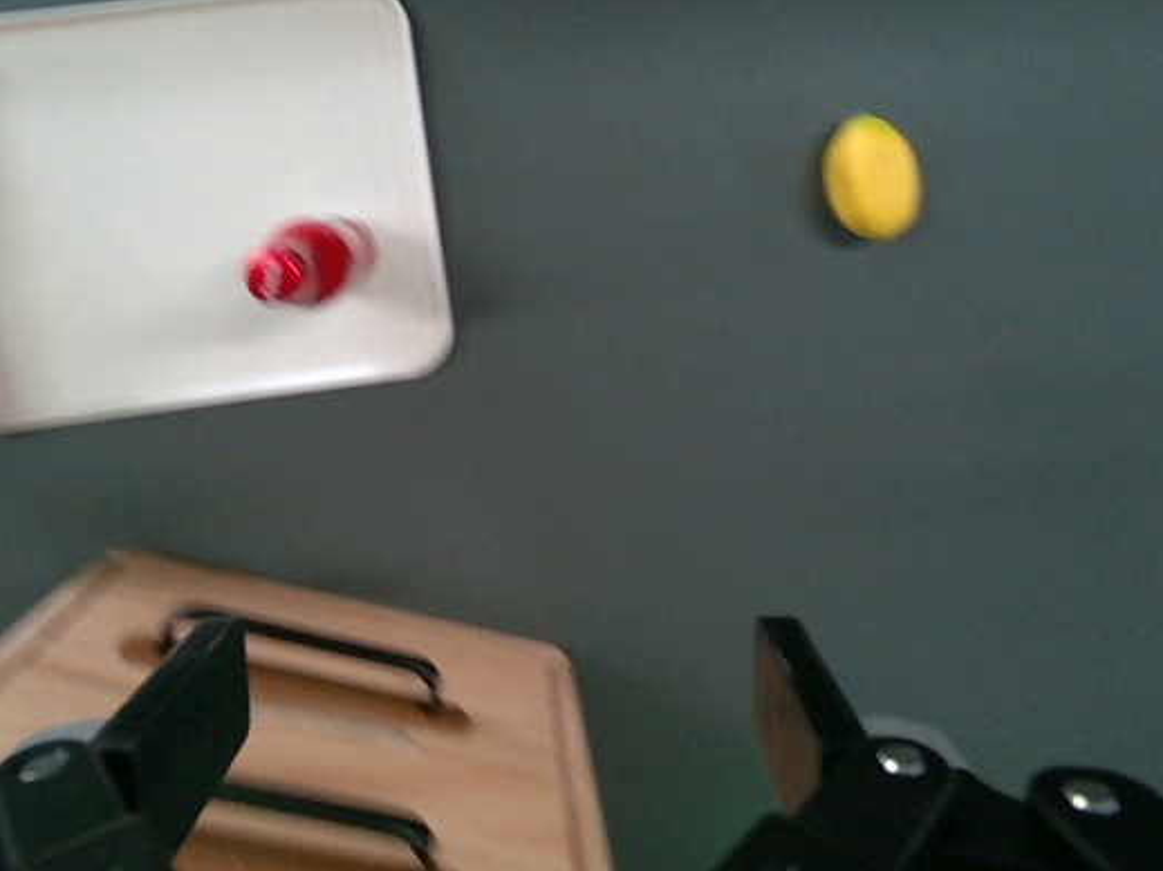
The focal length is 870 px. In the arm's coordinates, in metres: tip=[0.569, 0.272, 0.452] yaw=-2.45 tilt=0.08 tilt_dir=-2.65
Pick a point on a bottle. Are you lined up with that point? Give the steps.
Bottle: pixel (308, 258)
Where the gripper would land: (482, 321)
Gap right in the image ~ -0.093 m
Gap up in the image ~ 0.052 m
Image right, in the arm's axes = (cos(yaw), sin(yaw)) = (cos(-2.45), sin(-2.45)) = (-0.770, -0.638)
Image up, in the arm's axes = (-sin(yaw), cos(yaw)) = (0.638, -0.770)
Move = gap right * image right + gap up * image up = -0.093 * (-0.770, -0.638) + 0.052 * (0.638, -0.770) = (0.105, 0.019) m
Goal = tip + move = (0.569, 0.272) + (0.105, 0.019) = (0.674, 0.291) m
Distance to move = sqrt(0.105**2 + 0.019**2) = 0.107 m
Lined up (within 0.02 m)? 0.107 >= 0.02, so no
